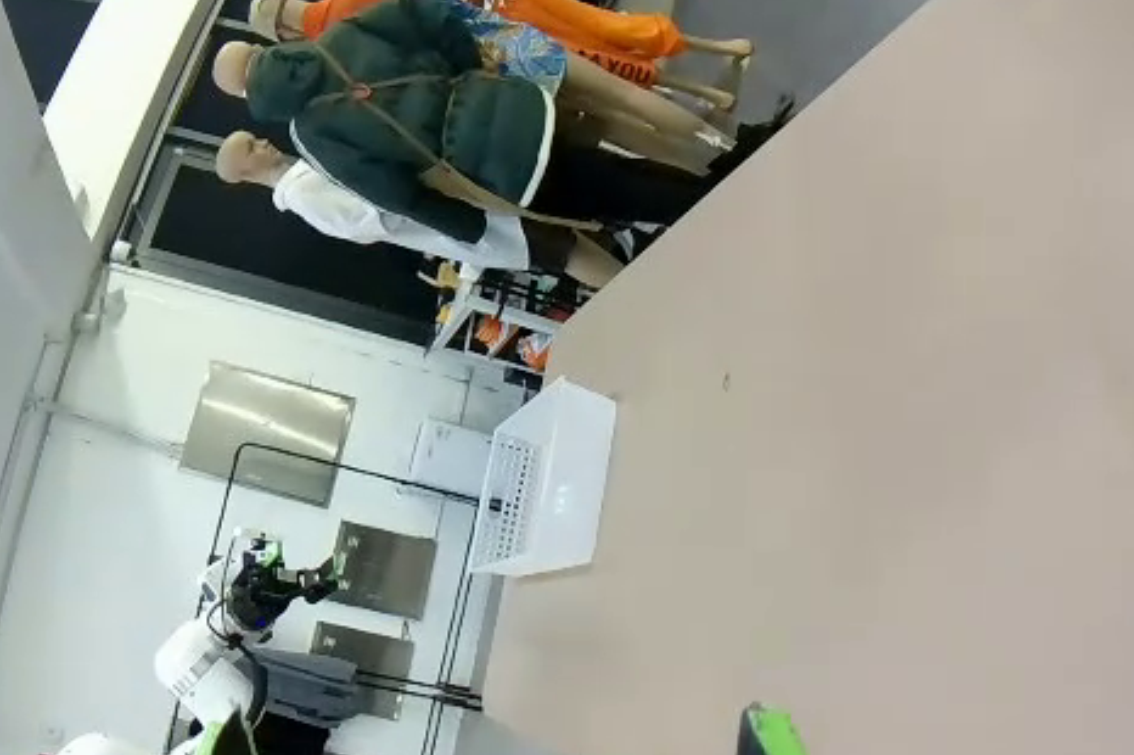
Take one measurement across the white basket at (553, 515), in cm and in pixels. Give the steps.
Real size ≈ 23.7 cm
Edge pixels: (529, 573), (561, 380)
Apparent size = √((561 − 529)² + (573 − 380)²) = 196 px
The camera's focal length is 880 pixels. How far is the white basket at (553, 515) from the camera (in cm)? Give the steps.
Depth = focal length × real size ÷ apparent size = 880 × 23.7 ÷ 196 = 106.4 cm
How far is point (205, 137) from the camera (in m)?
4.237
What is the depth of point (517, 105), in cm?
207.0
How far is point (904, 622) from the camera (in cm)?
46.2
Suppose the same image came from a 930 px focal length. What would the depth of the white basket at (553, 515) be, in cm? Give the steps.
Depth = focal length × real size ÷ apparent size = 930 × 23.7 ÷ 196 = 112.5 cm
